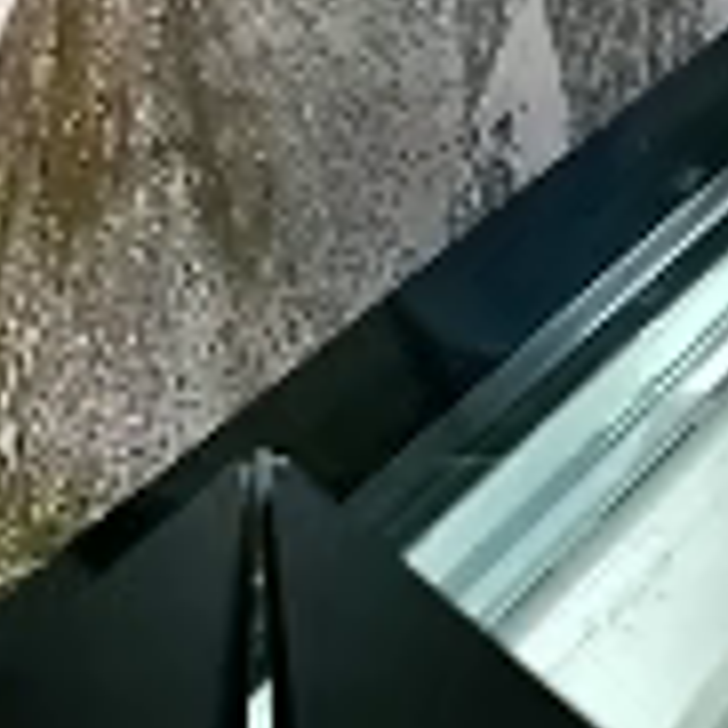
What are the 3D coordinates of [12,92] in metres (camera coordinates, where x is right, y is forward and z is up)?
(-0.077, 0.417, 0.060)

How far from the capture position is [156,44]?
0.441m

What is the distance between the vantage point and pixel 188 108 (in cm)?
44.2

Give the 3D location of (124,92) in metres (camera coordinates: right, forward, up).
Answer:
(-0.054, 0.433, 0.062)

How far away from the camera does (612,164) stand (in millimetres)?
499

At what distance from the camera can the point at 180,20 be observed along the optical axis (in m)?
0.446

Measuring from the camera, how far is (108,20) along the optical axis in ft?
1.422

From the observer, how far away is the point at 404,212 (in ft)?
1.541

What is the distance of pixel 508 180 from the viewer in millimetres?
487

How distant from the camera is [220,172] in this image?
44.4 centimetres

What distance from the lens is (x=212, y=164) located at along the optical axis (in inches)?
17.44
